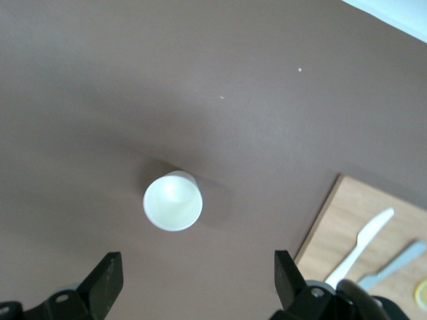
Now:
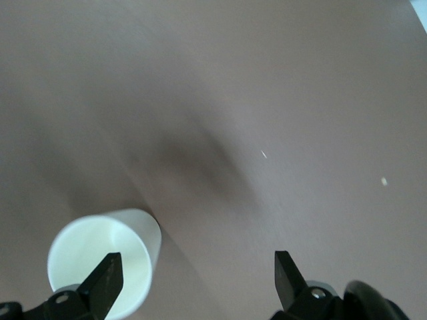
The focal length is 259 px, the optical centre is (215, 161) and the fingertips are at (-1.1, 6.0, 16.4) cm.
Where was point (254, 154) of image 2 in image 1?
[216, 100]
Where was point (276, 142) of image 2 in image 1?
[225, 86]
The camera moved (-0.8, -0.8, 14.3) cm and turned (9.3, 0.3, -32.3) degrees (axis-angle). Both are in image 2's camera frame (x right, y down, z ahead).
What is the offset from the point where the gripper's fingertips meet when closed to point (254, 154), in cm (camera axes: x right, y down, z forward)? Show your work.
Match in image 1: (216, 100)
Lens distortion: small
With the camera's turn undone = (216, 100) rotated by (-9.3, -0.3, 32.3) degrees = (235, 150)
Shift in x = 235 - 254 = -19 px
Pixels from centre = 235 - 215 = 20 px
Depth = (focal length × move right - pixels from centre × move ahead) / shift = (259 × (-0.8) - 20 × 14.3) / (-19) = (-207.2 - 286) / (-19) = -493.2 / (-19) = 26.0 cm
Right of the camera = (x - centre x) × depth / focal length = (254 - 215) × 26.0 / 259 = 3.9 cm
Down from the camera = (y - centre y) × depth / focal length = (154 - 161) × 26.0 / 259 = -0.7 cm
From the fingertips = (right, down, depth) - fingertips = (3.9, -0.7, 26.0) - (-1.1, 6.0, 16.4) = (5.0, -6.7, 9.6) cm
Between the fingers? no
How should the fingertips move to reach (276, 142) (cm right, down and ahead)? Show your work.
Match in image 1: (225, 86)
Lens distortion: small
With the camera's turn undone = (225, 86) rotated by (-9.3, -0.3, 32.3) degrees = (249, 144)
Shift in x = 249 - 276 = -27 px
Pixels from centre = 249 - 215 = 34 px
Depth = (focal length × move right - pixels from centre × move ahead) / shift = (259 × (-0.8) - 34 × 14.3) / (-27) = (-207.2 - 486.2) / (-27) = -693.4 / (-27) = 25.7 cm
Right of the camera = (x - centre x) × depth / focal length = (276 - 215) × 25.7 / 259 = 6.1 cm
Down from the camera = (y - centre y) × depth / focal length = (142 - 161) × 25.7 / 259 = -1.9 cm
From the fingertips = (right, down, depth) - fingertips = (6.1, -1.9, 25.7) - (-1.1, 6.0, 16.4) = (7.2, -7.9, 9.3) cm
Between the fingers? no
